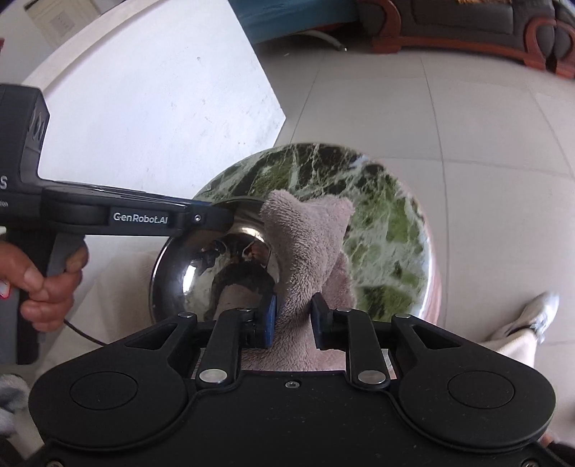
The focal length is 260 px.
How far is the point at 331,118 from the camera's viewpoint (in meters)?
1.14

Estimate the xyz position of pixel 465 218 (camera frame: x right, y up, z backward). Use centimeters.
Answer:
(55.1, 4.7, -72.1)

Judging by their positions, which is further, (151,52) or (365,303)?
(151,52)

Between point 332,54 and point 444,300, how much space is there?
1617 mm

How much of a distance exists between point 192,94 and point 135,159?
0.28 metres

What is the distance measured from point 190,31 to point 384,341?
89.6 cm

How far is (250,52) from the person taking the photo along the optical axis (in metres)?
0.90

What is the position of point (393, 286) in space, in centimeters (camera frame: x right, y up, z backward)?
(8.3, -4.3, -20.5)

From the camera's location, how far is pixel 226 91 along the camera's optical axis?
815mm

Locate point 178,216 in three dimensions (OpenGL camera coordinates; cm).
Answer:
(-7.1, 1.1, -15.8)

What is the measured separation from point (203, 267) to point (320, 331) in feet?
0.41

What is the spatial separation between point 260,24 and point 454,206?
1.67 m

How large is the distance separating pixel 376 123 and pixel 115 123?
3.177ft

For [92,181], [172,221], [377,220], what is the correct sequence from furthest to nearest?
[92,181], [377,220], [172,221]

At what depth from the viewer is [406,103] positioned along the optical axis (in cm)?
104.7

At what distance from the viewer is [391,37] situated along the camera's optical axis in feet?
4.00

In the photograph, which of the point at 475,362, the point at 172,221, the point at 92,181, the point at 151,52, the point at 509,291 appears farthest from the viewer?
the point at 509,291

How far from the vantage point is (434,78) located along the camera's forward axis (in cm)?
108.2

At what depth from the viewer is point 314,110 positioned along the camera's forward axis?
120.4 centimetres

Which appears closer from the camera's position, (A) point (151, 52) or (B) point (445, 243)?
(A) point (151, 52)

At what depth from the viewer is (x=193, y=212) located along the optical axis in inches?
7.13

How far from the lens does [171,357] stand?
0.06 metres
